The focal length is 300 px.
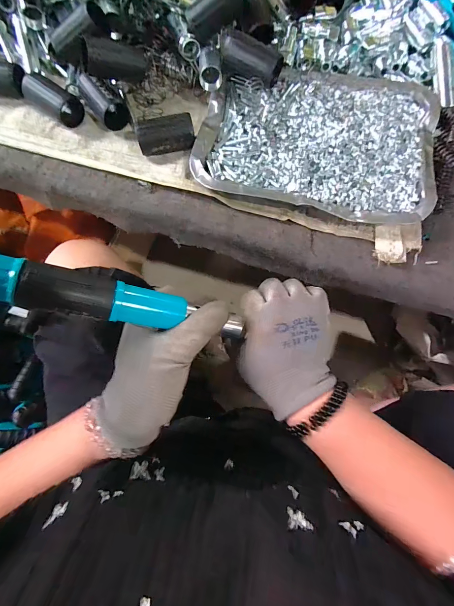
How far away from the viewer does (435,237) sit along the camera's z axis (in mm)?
330

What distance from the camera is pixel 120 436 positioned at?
237mm

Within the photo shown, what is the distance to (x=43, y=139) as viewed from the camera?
1.150 feet

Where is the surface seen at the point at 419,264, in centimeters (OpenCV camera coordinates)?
(20.2, -4.0, 31.8)

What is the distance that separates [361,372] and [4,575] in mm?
868

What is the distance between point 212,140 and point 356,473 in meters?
0.36

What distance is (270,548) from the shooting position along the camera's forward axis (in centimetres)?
18.3

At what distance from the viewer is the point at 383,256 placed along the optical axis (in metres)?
0.31

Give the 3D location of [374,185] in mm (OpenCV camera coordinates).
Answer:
(153, -121, 314)

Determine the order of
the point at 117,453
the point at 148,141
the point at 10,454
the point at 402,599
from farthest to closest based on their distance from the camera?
the point at 148,141 → the point at 10,454 → the point at 117,453 → the point at 402,599

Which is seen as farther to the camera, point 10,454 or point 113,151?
point 113,151

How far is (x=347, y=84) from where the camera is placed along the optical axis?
0.35 m

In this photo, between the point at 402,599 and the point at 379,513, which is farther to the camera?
the point at 379,513

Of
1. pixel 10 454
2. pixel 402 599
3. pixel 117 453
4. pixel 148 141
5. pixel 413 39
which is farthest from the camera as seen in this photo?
pixel 413 39

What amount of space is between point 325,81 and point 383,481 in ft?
1.39

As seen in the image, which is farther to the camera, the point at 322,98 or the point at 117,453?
the point at 322,98

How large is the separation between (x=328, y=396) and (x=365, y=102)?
1.038ft

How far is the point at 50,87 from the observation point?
33.4 centimetres

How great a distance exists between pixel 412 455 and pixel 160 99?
47.2cm

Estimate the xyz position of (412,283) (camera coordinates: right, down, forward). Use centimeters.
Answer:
(19.5, -2.0, 31.7)

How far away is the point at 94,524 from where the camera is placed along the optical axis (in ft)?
0.61

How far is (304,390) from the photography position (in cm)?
27.2

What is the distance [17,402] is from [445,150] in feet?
2.29
